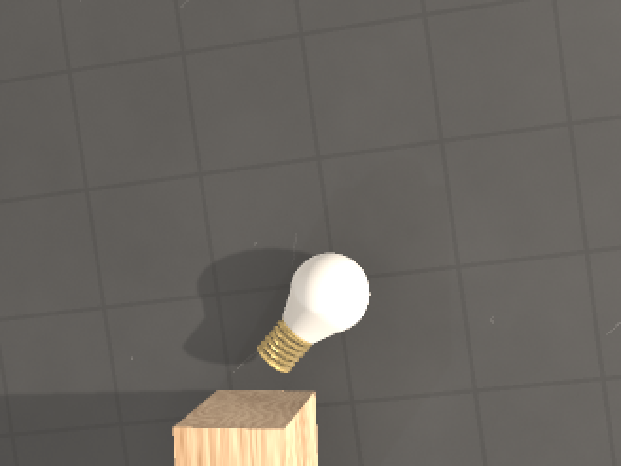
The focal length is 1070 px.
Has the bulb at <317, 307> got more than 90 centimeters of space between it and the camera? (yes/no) no
